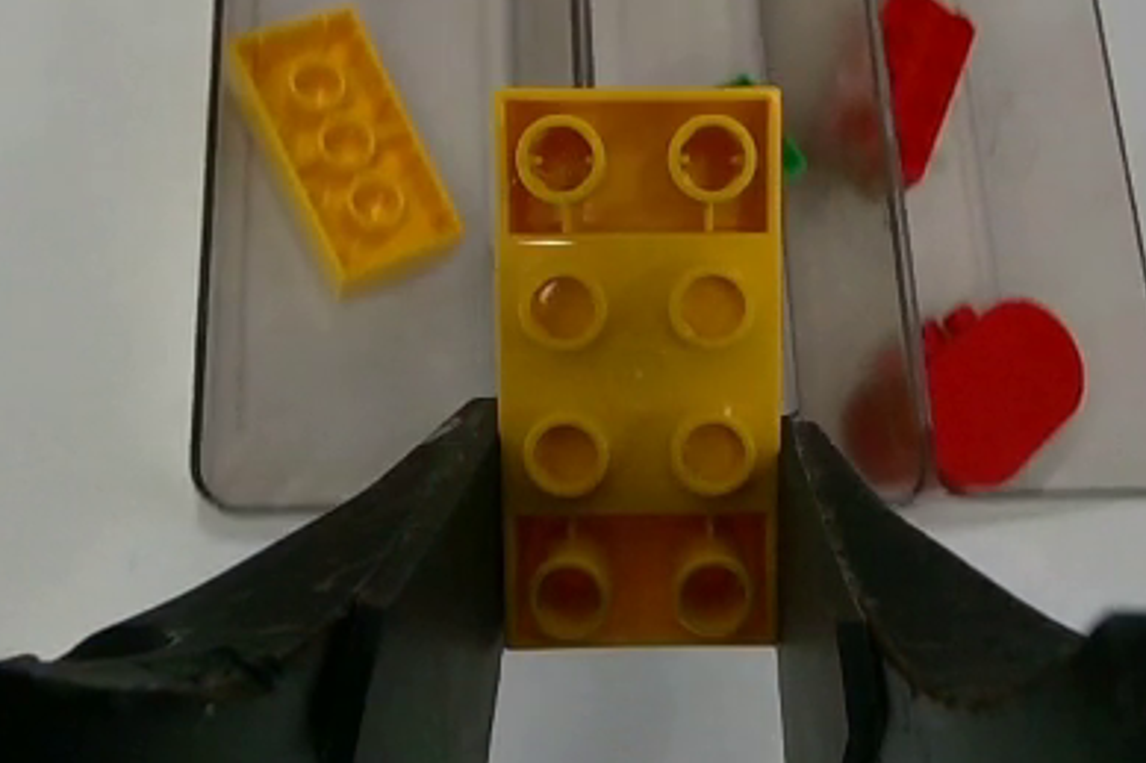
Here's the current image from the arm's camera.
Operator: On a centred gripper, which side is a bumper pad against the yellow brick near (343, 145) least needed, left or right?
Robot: Right.
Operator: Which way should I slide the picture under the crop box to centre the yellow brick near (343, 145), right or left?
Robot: Right.
